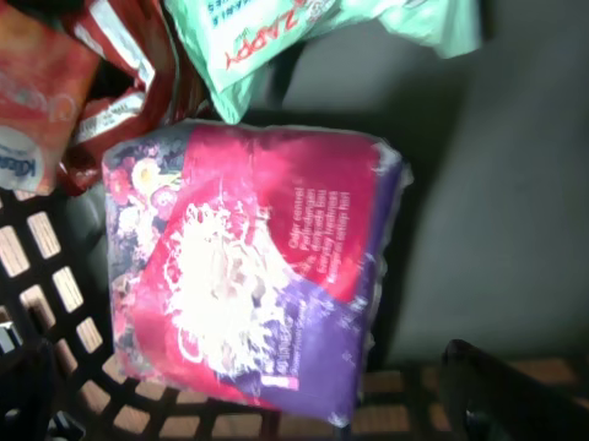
From the end effector fingertips to the teal packet at (236, 32) it is 12.1cm.
Measured at the fingertips, my distance to the orange packet at (10, 99) is 15.1cm.
On the wrist cam picture, the pink-and-purple packet at (252, 208) is away from where the fingers aim, vertically, by 0.9cm up.
The distance from the camera to the pink-and-purple packet at (252, 208) is 15.4cm.
